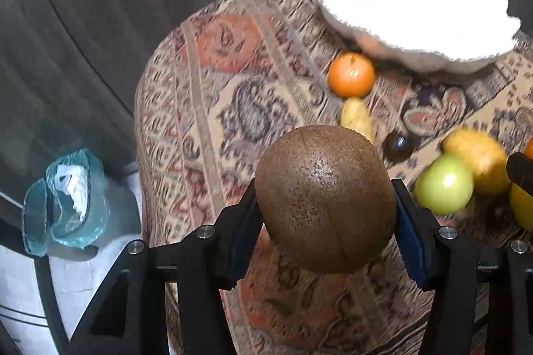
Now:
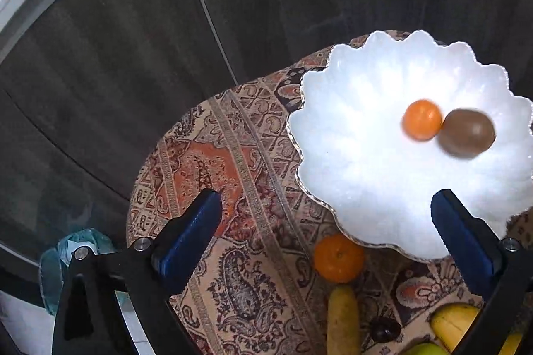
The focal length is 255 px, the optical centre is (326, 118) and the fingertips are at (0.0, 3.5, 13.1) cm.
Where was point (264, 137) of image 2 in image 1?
[284, 9]
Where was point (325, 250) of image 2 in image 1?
[341, 62]
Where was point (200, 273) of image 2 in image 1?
[211, 104]
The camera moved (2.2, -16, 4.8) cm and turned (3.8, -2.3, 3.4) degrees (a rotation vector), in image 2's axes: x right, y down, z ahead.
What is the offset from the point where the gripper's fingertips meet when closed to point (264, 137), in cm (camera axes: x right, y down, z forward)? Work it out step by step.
Match in image 1: (284, 9)
Lens distortion: too large to triangulate
Depth ≈ 32.0 cm
Right of the camera ≈ -7.9 cm
Down from the camera ≈ 2.5 cm
From the fingertips = (right, down, depth) - fingertips = (-7.9, 2.5, 32.0) - (0.0, 3.5, 13.1) = (-7.9, -1.0, 18.9) cm
Would the fingertips close on that exact spot? no
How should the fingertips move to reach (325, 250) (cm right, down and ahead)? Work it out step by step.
Match in image 1: (341, 62)
Lens distortion: too large to triangulate
Depth ≈ 20.4 cm
Right of the camera ≈ 0.0 cm
Down from the camera ≈ 11.8 cm
From the fingertips = (right, down, depth) - fingertips = (0.0, 11.8, 20.4) - (0.0, 3.5, 13.1) = (0.0, 8.3, 7.3) cm
Would the fingertips close on that exact spot? no
